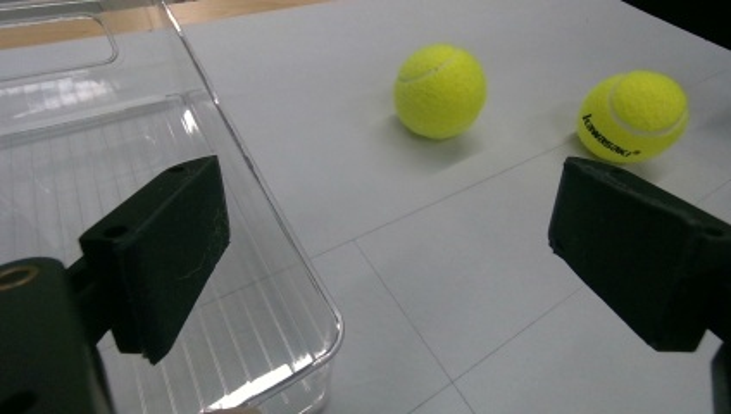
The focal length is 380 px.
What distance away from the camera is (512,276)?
0.713 ft

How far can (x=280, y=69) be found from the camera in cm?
33.1

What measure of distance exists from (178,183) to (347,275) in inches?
5.40

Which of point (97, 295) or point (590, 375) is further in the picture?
point (590, 375)

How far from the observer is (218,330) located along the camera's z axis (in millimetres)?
179

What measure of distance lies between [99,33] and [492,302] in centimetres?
45.2

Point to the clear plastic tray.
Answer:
[285, 259]

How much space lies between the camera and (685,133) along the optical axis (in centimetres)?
33.4

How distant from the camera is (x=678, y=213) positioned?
0.07 meters

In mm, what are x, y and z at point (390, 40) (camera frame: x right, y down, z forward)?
(26, -173, 386)

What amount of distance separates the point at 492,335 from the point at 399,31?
1.085 feet

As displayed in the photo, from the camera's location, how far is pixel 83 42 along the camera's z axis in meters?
0.33

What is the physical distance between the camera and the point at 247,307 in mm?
188

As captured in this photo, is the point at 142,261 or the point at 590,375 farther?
the point at 590,375

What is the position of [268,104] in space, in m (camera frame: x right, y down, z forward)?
(-0.077, -0.082, 0.298)

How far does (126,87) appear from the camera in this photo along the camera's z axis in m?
0.29

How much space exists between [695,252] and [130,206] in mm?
101

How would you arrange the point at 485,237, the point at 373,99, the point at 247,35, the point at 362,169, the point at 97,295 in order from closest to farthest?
the point at 97,295, the point at 485,237, the point at 362,169, the point at 373,99, the point at 247,35
